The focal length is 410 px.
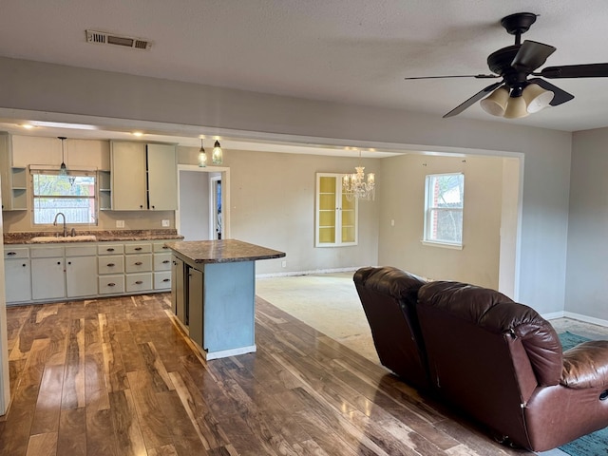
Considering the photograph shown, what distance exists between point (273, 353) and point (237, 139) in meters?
2.01

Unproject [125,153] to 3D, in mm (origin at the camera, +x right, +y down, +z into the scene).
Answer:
(-2667, -1117, 6184)

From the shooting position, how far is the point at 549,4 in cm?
201

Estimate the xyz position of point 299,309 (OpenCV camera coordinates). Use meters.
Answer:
(-0.06, 1.09, 5.54)

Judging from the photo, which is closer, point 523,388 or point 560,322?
point 523,388

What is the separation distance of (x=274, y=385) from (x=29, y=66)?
2.93 meters

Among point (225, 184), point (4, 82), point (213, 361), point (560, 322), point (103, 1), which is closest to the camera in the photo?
point (103, 1)

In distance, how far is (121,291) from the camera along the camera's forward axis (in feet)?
19.7

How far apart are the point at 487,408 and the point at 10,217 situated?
21.1 feet

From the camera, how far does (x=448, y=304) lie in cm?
238

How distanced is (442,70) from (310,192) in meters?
5.25

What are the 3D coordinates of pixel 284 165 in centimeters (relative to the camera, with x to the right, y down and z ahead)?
(-37, -119, 790)

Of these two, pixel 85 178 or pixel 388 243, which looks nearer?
pixel 85 178

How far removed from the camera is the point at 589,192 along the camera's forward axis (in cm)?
523

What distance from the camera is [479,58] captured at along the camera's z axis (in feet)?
9.07

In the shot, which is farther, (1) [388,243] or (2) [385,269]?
(1) [388,243]

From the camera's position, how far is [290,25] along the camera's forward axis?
2273 mm

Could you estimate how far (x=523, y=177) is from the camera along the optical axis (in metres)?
5.08

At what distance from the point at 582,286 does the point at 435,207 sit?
259cm

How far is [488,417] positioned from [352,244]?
6.27 metres

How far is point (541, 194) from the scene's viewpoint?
5.25 meters

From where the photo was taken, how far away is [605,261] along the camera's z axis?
5109 millimetres

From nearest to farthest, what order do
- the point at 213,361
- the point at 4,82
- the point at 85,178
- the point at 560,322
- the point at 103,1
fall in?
1. the point at 103,1
2. the point at 4,82
3. the point at 213,361
4. the point at 560,322
5. the point at 85,178
